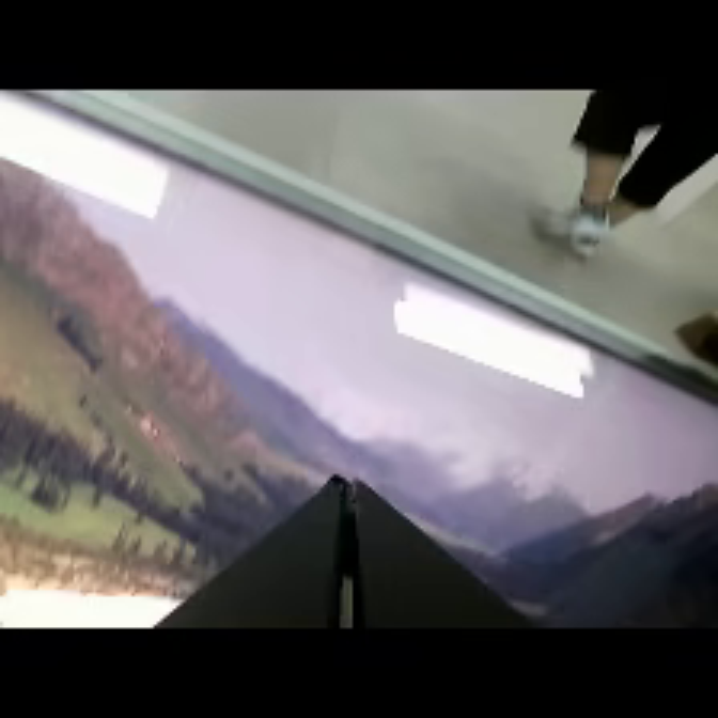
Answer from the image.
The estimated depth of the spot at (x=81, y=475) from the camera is 62.9 cm.
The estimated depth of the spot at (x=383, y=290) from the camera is 94.2 cm.
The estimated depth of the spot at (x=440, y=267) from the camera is 101.6 cm.
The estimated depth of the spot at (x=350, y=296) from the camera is 90.7 cm.
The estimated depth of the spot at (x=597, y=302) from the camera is 114.4 cm.
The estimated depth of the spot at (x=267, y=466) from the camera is 72.1 cm.
